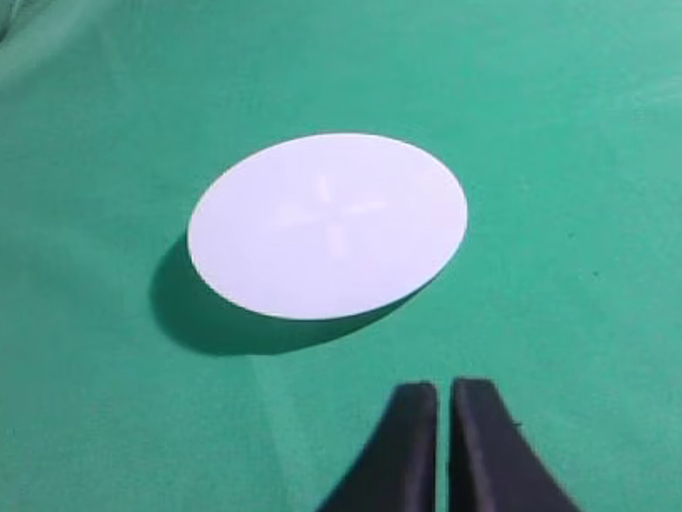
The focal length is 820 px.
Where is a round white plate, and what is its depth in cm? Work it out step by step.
Location: (325, 225)
Endpoints: (189, 226), (466, 226)
Size in the image = 466 - 189 = 277 px
Actual size: about 11.8 cm
Depth = focal length * actual size / size in the image = 820 * 11.8 / 277 = 34.9 cm
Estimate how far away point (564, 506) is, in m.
0.084
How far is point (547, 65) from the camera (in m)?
0.424
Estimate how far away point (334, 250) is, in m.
0.331
